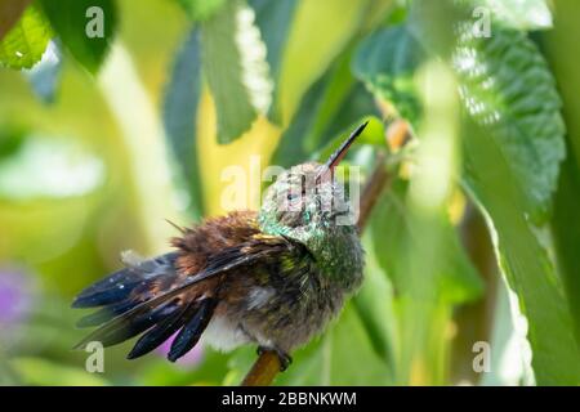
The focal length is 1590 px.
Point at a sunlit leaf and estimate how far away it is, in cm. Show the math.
Location: (516, 108)
Opposite edges: (487, 39), (544, 219)
Size in pixels = sqrt((544 - 487)^2 + (219 - 39)^2) = 189 px
Real size ≈ 3.9 cm
Distance = focal length * real size / size in pixels = 1590 * 3.9 / 189 = 32.8 cm
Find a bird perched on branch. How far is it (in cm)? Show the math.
Location: (240, 273)
Opposite edges: (77, 345), (353, 224)
Size in pixels = sqrt((353 - 77)^2 + (345 - 224)^2) = 301 px
Real size ≈ 6.2 cm
Distance = focal length * real size / size in pixels = 1590 * 6.2 / 301 = 32.8 cm
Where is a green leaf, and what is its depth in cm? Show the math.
Location: (186, 119)
Opposite edges: (188, 34), (196, 219)
Size in pixels = sqrt((196 - 188)^2 + (219 - 34)^2) = 185 px
Real size ≈ 4.6 cm
Distance = focal length * real size / size in pixels = 1590 * 4.6 / 185 = 39.5 cm
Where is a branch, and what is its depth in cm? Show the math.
Location: (367, 204)
Opposite edges: (254, 384), (409, 126)
Size in pixels = sqrt((409 - 254)^2 + (384 - 126)^2) = 301 px
Real size ≈ 6.7 cm
Distance = focal length * real size / size in pixels = 1590 * 6.7 / 301 = 35.4 cm
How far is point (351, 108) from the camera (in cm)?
39.7
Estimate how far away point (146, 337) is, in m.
0.297
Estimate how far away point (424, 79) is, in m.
0.345
